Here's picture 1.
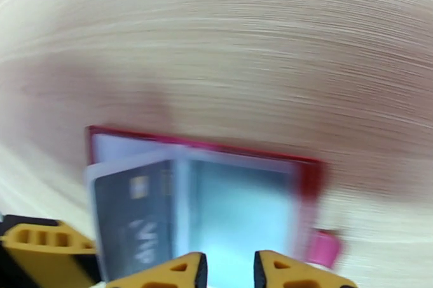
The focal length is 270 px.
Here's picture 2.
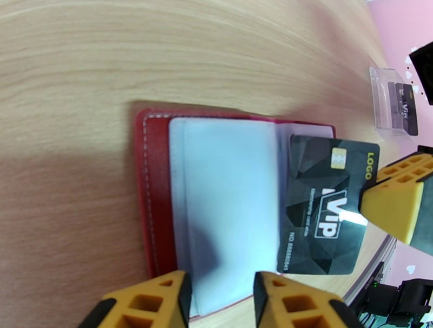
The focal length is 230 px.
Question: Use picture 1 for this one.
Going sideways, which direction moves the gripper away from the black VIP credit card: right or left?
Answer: right

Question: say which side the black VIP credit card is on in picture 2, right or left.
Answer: right

